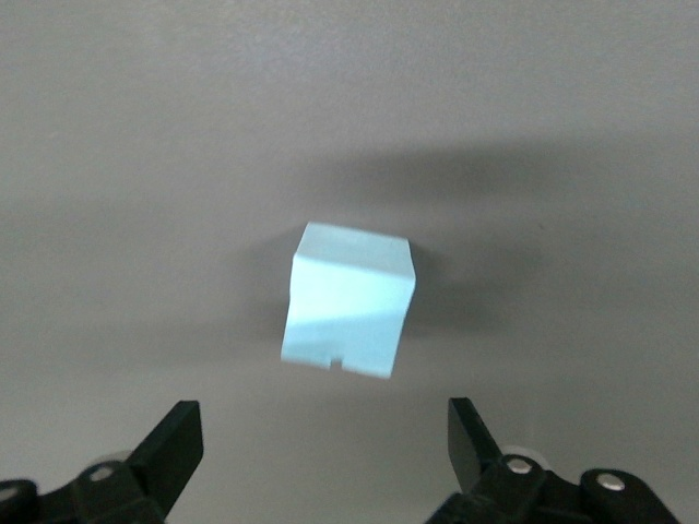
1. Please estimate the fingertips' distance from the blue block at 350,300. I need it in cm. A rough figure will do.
Roughly 6 cm.
